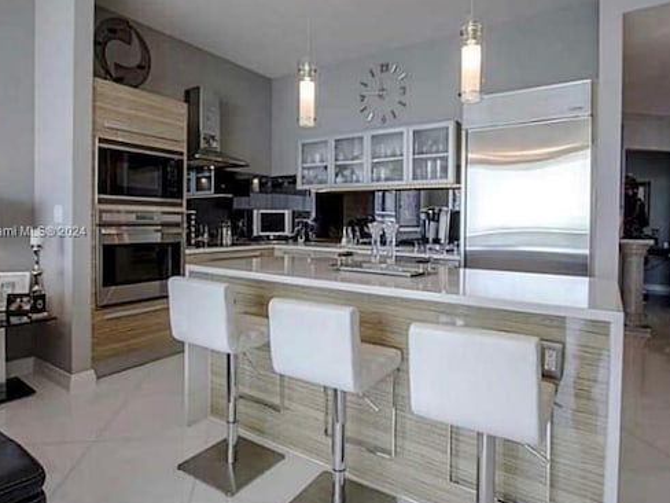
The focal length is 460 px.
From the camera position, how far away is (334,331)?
1764 mm

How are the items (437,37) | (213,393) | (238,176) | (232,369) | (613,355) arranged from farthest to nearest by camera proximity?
1. (238,176)
2. (437,37)
3. (213,393)
4. (232,369)
5. (613,355)

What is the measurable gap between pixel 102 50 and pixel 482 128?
316 centimetres

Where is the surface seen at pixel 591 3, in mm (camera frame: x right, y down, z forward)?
(2084, -2018, 3638)

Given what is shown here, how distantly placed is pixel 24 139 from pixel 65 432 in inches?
85.0

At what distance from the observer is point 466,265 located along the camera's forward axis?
3.75m

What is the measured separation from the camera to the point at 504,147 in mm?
3525

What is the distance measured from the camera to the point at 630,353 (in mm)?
4340

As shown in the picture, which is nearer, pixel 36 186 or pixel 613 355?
pixel 613 355

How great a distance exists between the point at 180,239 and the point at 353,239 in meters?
1.87

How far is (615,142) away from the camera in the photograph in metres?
2.94

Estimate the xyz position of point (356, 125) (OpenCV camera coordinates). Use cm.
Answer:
(24, -141, 508)

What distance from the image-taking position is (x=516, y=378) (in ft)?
4.64

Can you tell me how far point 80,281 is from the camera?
329 centimetres

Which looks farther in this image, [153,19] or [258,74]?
[258,74]

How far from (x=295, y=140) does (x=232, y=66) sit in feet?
3.64

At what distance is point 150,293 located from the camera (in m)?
3.87

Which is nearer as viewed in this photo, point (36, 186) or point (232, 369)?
point (232, 369)

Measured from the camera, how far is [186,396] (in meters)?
2.79

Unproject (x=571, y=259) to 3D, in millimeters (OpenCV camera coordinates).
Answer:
(1684, 51, 3255)

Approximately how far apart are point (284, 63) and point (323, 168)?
4.32 feet

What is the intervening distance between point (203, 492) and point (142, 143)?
270 centimetres

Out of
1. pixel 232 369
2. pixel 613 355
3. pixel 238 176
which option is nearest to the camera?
pixel 613 355
